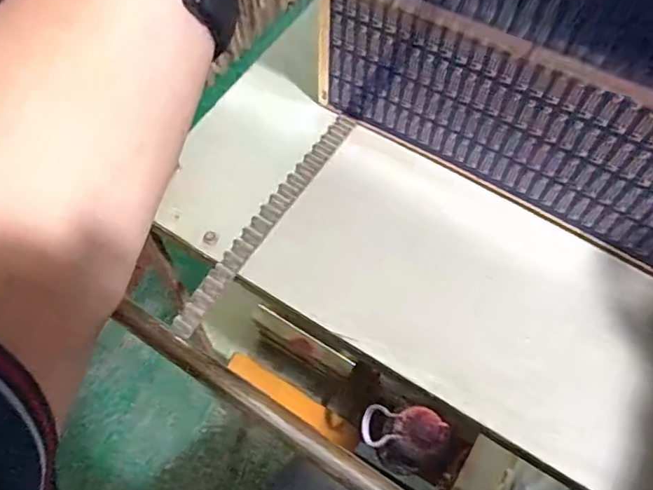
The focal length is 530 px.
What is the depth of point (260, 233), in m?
0.46
